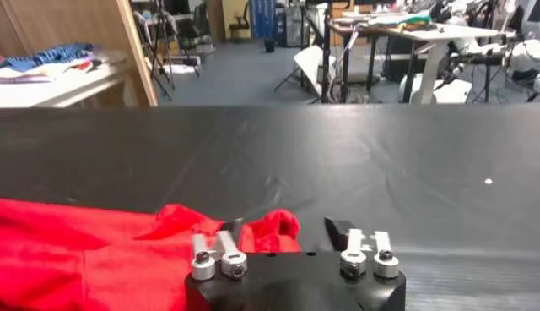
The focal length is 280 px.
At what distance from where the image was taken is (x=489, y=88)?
2765mm

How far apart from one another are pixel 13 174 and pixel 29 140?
0.396 feet

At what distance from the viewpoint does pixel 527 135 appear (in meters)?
0.378

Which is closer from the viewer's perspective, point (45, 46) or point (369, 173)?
point (369, 173)

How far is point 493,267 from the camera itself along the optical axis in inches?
8.22

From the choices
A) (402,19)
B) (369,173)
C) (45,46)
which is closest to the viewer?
(369,173)

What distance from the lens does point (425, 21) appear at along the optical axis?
1.457 metres

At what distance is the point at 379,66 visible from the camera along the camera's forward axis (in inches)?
145.25

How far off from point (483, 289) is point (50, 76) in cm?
108.3

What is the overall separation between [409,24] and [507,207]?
1.477 metres

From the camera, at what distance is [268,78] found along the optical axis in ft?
12.522

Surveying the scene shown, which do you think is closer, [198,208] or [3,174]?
[198,208]

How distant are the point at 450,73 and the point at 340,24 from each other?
0.908m

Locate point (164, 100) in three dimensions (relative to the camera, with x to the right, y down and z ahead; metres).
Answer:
(-1.268, -0.696, 3.260)

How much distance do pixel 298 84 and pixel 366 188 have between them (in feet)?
10.958

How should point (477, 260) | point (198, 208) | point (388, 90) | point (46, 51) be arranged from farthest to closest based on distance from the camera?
point (388, 90) > point (46, 51) > point (198, 208) > point (477, 260)

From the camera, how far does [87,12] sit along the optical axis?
48.06 inches

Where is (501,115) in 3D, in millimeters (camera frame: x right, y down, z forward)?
(367, -71, 438)

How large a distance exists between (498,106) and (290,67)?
13.194 feet

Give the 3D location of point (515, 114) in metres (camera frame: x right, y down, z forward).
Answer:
(0.389, -0.073, 0.439)

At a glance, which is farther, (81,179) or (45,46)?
(45,46)

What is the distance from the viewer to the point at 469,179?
301 millimetres

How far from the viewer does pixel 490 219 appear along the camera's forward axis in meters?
0.250
